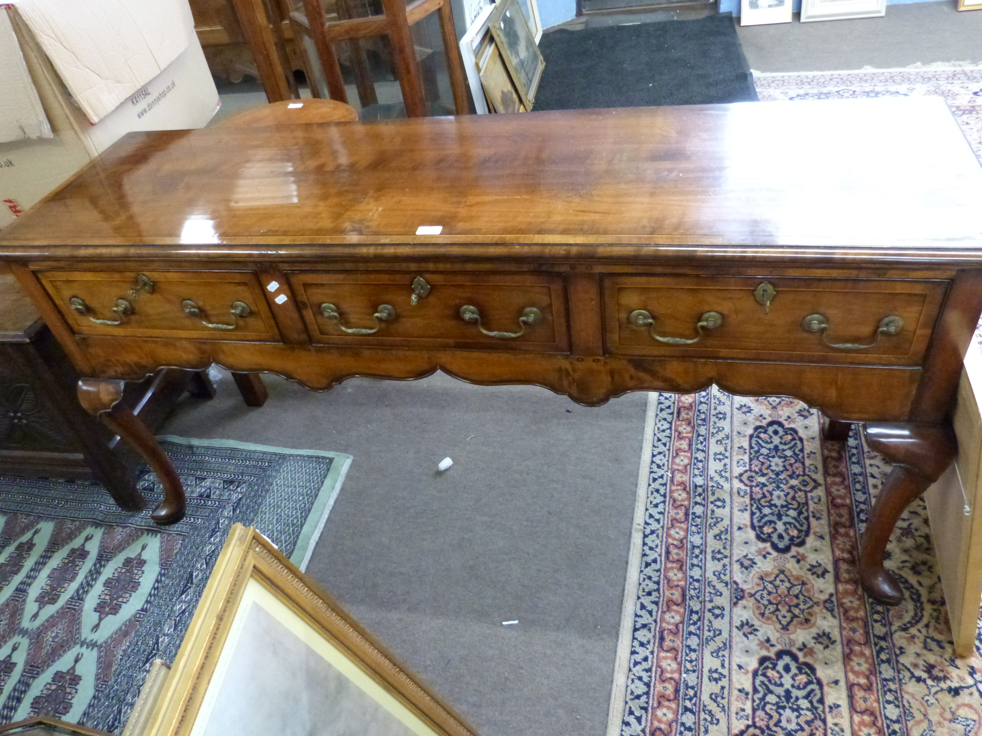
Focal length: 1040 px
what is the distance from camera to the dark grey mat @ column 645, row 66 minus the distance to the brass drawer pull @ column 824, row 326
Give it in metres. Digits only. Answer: 2.53
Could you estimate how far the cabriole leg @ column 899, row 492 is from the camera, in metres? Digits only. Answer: 1.75
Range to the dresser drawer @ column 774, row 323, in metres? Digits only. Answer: 1.56
